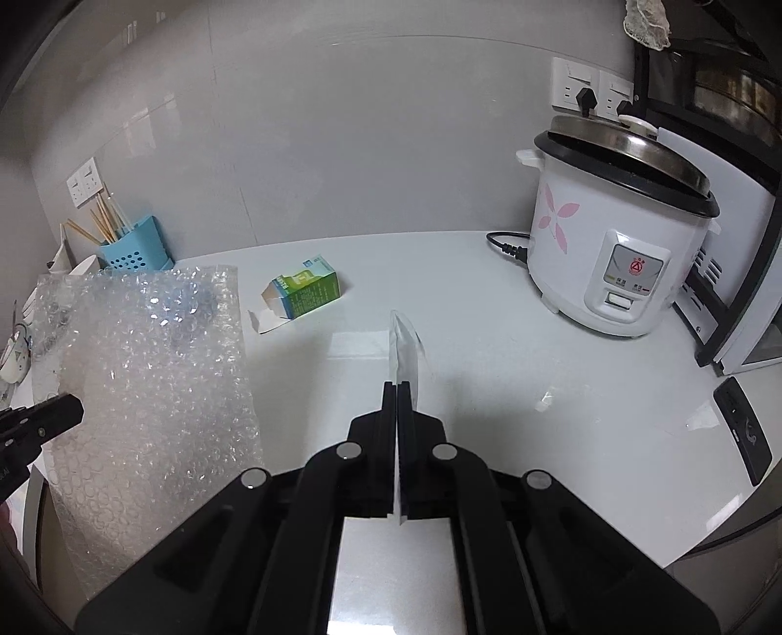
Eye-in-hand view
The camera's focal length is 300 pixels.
Question: Would carrying the white rice cooker to the green carton located at x=292, y=296 move it farther from the camera or closer to the camera?
Answer: farther

Question: To end up at the white rice cooker, should the green carton located at x=292, y=296 be nudged left or right?
Answer: right

Question: Would the robot find the green carton located at x=292, y=296 narrow enough for its fingers, which open to 20mm?
Answer: no

